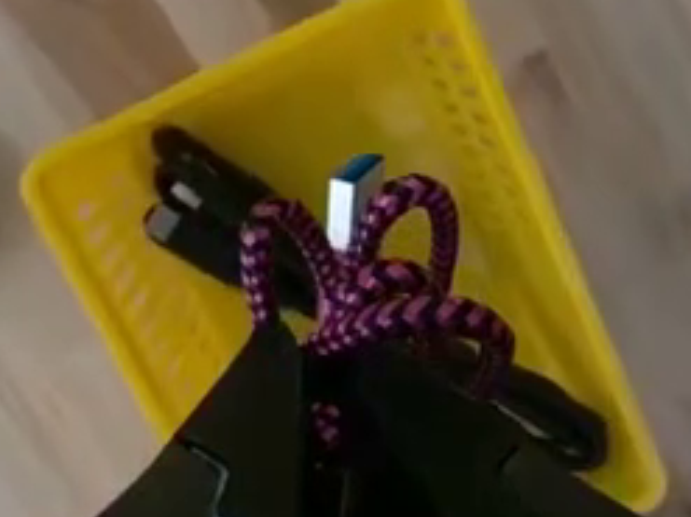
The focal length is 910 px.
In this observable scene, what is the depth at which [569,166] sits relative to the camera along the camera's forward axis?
27.9 cm

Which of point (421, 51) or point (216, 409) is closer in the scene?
point (216, 409)

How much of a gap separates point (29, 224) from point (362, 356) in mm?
207

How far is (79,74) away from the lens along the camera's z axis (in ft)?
0.858

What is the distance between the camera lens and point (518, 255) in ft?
0.842

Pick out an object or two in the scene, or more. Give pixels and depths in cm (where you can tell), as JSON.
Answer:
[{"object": "coiled purple braided cable", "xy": [379, 278]}, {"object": "small yellow basket", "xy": [476, 127], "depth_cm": 23.2}]

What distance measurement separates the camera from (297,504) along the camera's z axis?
0.067 meters

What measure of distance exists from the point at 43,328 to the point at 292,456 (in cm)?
23.4

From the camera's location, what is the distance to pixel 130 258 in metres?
0.238

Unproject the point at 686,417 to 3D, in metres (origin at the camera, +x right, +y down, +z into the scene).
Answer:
(0.110, 0.052, 0.309)

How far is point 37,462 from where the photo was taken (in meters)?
0.303

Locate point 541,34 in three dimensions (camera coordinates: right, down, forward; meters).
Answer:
(0.056, -0.065, 0.266)

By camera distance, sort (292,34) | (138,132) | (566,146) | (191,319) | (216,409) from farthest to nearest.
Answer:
(566,146) → (191,319) → (138,132) → (292,34) → (216,409)

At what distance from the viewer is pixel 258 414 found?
3.16 inches

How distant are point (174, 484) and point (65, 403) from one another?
0.804 ft

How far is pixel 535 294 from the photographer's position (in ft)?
0.853

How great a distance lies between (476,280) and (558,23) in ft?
0.258

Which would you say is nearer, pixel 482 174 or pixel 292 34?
pixel 292 34
